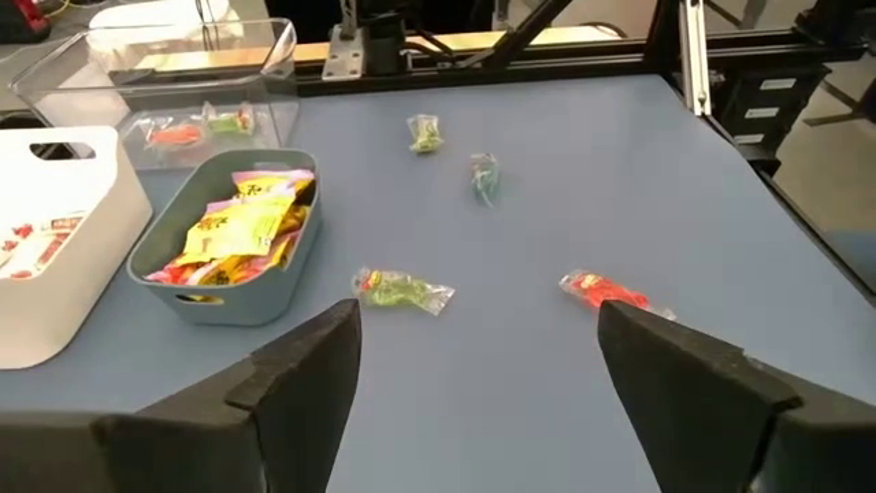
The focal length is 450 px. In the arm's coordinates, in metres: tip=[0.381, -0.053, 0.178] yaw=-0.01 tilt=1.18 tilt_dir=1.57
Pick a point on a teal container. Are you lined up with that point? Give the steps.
Teal container: at (248, 303)
Spot straight below the gripper: below the picture
Offset right in the picture ~ -0.147 m
Offset up in the picture ~ 0.133 m
Picture right, in the arm's axes = (cos(yaw), sin(yaw)) = (cos(-0.01), sin(-0.01)) = (1.000, -0.010)
Picture up, in the arm's axes = (-sin(yaw), cos(yaw)) = (0.010, 1.000)
Move = offset right * picture right + offset up * picture up = -0.147 * (1.000, -0.010) + 0.133 * (0.010, 1.000) = (-0.146, 0.134) m
Target = tip + move = (0.381, -0.053) + (-0.146, 0.134) = (0.235, 0.081) m
Distance to move = sqrt((-0.146)**2 + 0.134**2) = 0.198 m
Lined up (within 0.02 m)? 0.198 >= 0.02, so no
